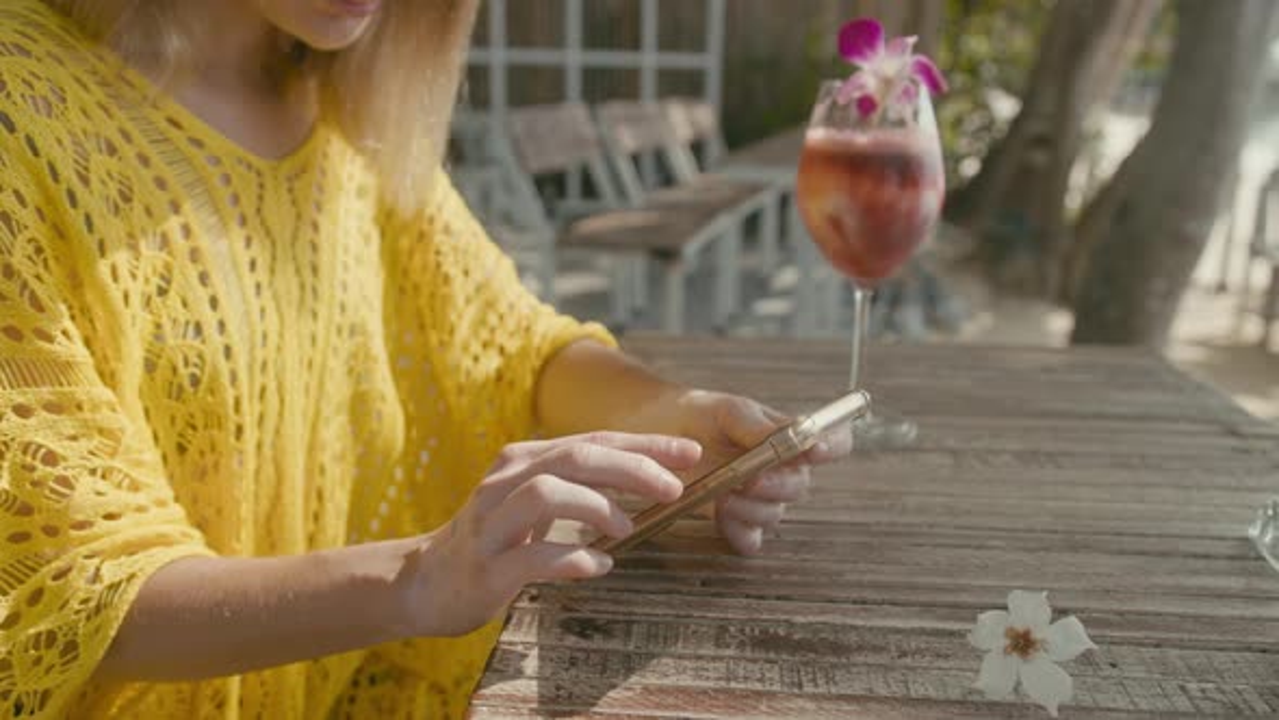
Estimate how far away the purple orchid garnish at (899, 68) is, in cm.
110.6
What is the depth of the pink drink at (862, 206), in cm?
120.3
